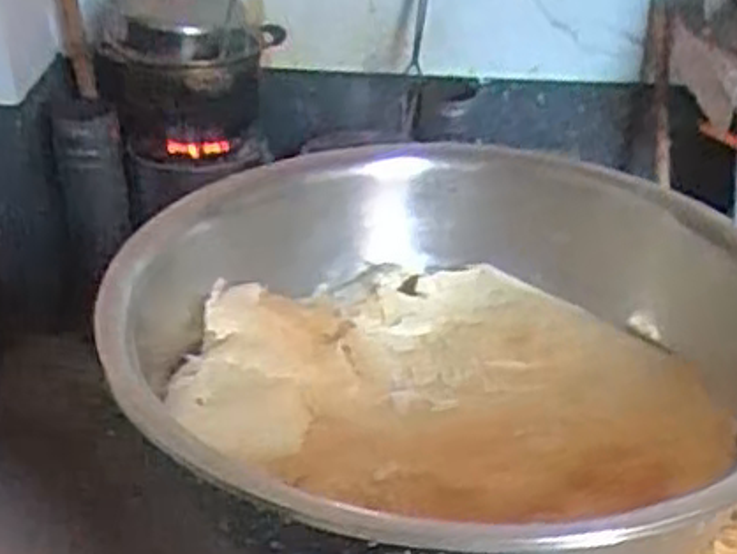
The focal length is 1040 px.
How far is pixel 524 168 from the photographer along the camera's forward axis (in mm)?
1220

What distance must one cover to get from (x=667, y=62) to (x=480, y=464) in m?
1.309

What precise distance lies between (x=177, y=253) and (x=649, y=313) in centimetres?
54.6

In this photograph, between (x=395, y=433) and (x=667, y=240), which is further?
(x=667, y=240)

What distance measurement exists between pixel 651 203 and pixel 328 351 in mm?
415

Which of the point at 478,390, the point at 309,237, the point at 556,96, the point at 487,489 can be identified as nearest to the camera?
the point at 487,489

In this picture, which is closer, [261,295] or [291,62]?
[261,295]

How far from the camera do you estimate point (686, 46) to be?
202.5 centimetres

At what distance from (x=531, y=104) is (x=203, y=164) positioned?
658 mm

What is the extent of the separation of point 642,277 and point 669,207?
0.088 m

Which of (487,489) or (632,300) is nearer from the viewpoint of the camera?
(487,489)

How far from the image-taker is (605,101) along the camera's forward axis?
7.003 ft

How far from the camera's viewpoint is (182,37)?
1764mm

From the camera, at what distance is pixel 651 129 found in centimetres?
207.5

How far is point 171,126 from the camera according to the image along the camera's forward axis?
1.999 m

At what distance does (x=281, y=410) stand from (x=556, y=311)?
14.98 inches

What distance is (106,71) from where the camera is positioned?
1951 millimetres

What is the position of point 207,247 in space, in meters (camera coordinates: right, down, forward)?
(-0.177, -0.031, 1.168)

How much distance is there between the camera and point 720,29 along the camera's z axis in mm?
1889

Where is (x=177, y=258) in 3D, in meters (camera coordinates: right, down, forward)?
(-0.206, -0.019, 1.148)

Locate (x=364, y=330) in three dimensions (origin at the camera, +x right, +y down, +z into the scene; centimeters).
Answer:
(-0.5, 6.1, 118.0)

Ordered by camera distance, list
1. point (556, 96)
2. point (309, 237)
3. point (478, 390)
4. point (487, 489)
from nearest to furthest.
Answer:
1. point (487, 489)
2. point (478, 390)
3. point (309, 237)
4. point (556, 96)

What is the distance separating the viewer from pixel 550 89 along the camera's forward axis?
2.056 metres
